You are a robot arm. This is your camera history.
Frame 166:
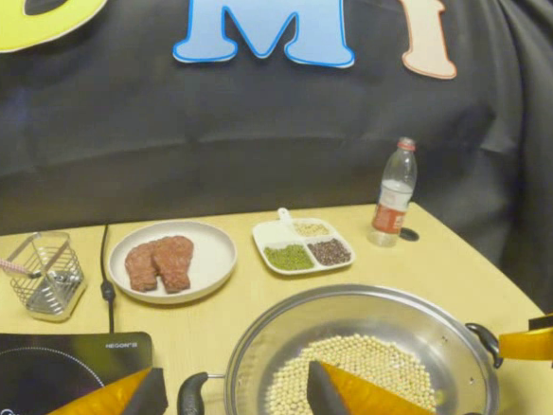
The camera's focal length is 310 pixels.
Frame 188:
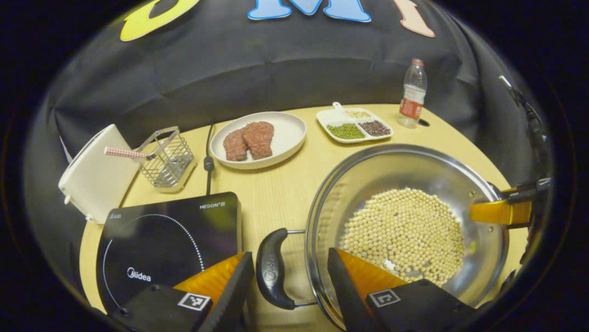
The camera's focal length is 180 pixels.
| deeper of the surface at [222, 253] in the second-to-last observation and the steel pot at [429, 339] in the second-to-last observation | The surface at [222, 253] in the second-to-last observation. |
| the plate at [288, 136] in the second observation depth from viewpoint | 381 millimetres. |
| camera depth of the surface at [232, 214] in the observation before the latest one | 646 millimetres. |
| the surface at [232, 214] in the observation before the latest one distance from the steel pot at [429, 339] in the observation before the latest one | 476 millimetres. |
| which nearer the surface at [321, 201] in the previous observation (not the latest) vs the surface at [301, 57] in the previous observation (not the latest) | The surface at [301, 57] in the previous observation (not the latest). |
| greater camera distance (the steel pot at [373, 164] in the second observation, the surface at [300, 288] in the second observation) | The steel pot at [373, 164] in the second observation. |
